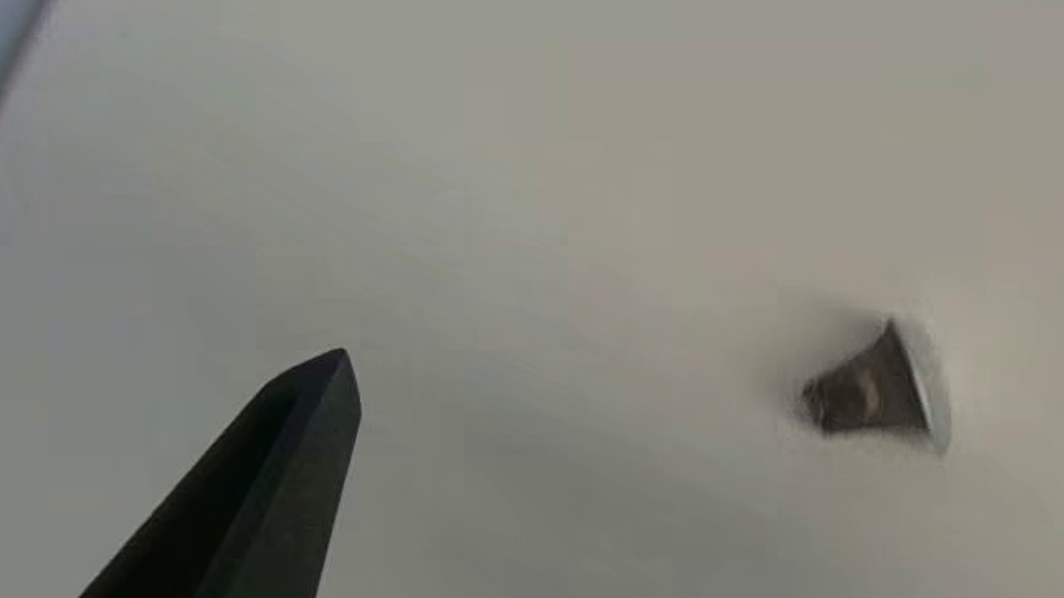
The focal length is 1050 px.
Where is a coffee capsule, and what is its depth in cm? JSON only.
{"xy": [877, 390], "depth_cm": 23.3}
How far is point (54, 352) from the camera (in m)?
0.26
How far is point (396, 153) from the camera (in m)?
0.26
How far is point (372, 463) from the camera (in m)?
0.26
